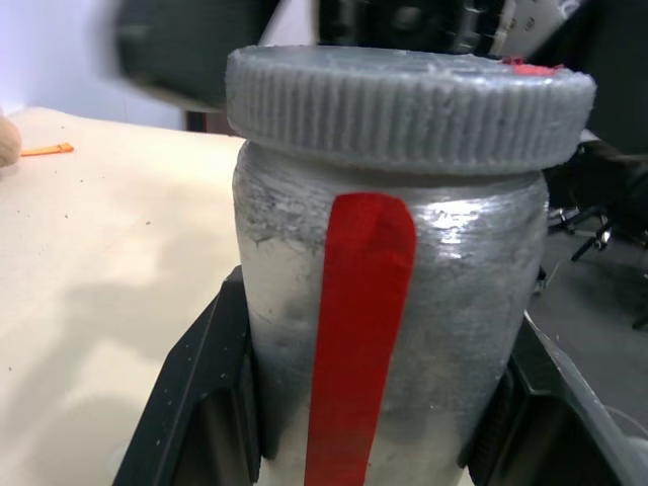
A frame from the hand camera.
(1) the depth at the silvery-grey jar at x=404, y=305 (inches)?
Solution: about 2.1 inches
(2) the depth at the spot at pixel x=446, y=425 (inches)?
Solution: about 2.4 inches
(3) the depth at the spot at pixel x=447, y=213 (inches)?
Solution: about 2.0 inches
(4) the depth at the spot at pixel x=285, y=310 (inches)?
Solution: about 2.2 inches
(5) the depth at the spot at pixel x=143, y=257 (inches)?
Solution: about 12.8 inches
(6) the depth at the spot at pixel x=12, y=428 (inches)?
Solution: about 7.9 inches
